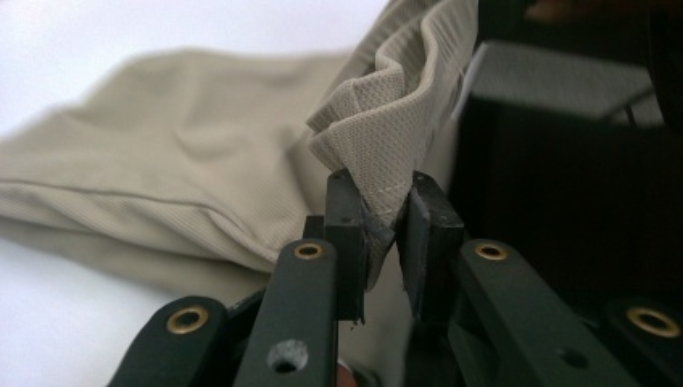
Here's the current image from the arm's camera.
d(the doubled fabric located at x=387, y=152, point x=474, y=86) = 188 mm
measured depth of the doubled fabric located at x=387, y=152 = 94 mm
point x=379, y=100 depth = 100 mm
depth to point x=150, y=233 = 167 mm
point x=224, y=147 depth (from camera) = 196 mm
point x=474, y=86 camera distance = 249 mm
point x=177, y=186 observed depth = 175 mm
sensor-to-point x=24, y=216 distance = 171 mm
